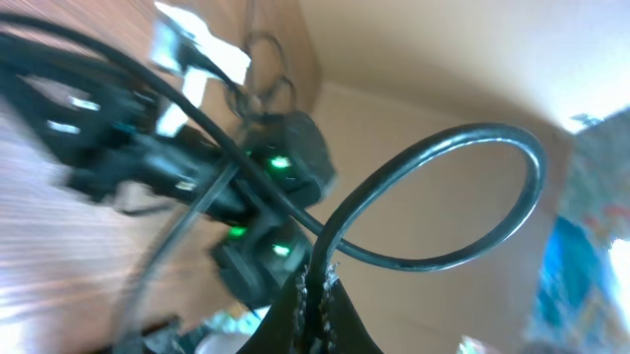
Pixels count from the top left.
the surface at column 431, row 106 depth from viewpoint: 100.1cm
far object the surface at column 218, row 207 vs the surface at column 458, row 165: the surface at column 458, row 165
distance from camera to the surface at column 177, row 192: 23.4cm
measured depth of the surface at column 208, row 145: 24.4cm
the surface at column 431, row 106 → the surface at column 458, row 165 length: 20.3cm
the surface at column 49, row 70 depth value: 17.1cm
direct distance the surface at column 177, row 192–the surface at column 218, row 207: 3.4cm
